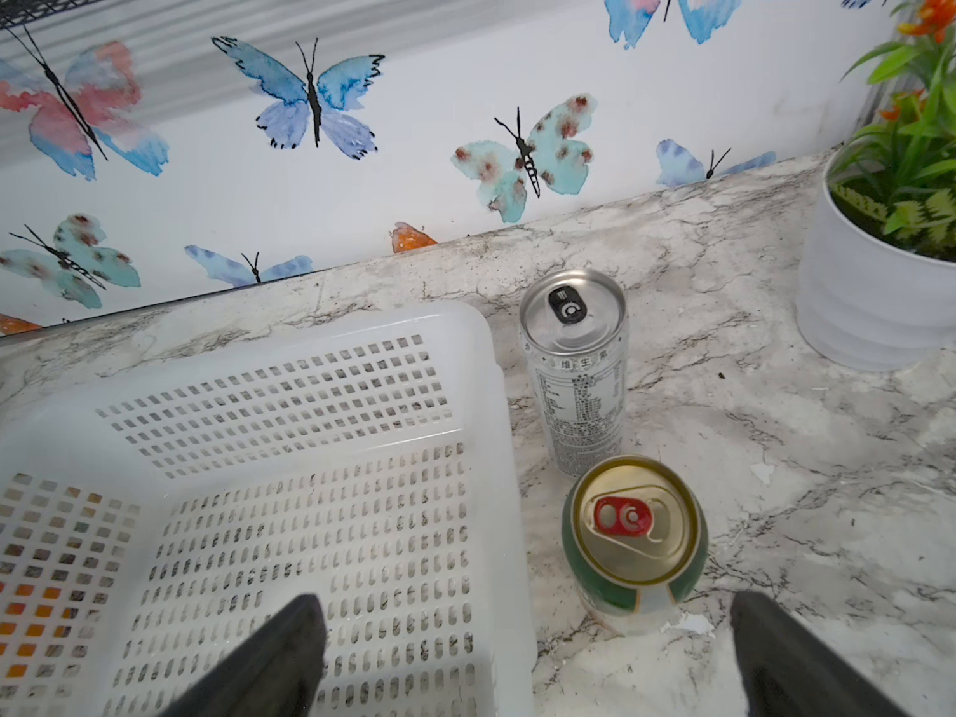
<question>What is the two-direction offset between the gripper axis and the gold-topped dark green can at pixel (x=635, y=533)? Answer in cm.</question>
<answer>Shift 4.9cm to the right and 4.8cm down.</answer>
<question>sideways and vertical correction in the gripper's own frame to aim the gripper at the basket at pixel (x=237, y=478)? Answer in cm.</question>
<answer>To line the gripper up with the basket at pixel (x=237, y=478) in its own frame, it should move 23.8cm to the left and 14.1cm down.</answer>
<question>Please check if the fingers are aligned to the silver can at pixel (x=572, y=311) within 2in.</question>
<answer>Yes.</answer>
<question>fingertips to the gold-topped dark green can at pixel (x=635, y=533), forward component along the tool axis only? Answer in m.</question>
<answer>Still 0.073m.</answer>
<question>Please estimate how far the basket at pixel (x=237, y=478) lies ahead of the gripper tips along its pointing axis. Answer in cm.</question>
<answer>22.1cm in the pointing direction.</answer>
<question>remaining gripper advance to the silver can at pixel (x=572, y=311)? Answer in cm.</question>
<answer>Looks like 14.2cm.</answer>
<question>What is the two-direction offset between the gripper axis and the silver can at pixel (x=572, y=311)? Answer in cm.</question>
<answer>Move the gripper 2.5cm to the right and 2.1cm up.</answer>
